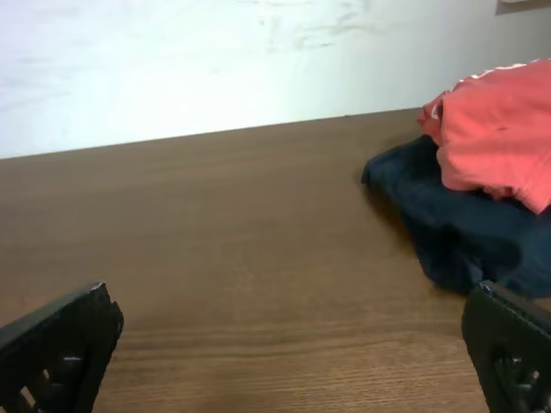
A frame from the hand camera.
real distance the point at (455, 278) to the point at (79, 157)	571 millimetres.
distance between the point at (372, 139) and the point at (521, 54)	277 millimetres.
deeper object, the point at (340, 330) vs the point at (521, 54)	The point at (521, 54).
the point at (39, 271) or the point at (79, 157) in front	The point at (39, 271).
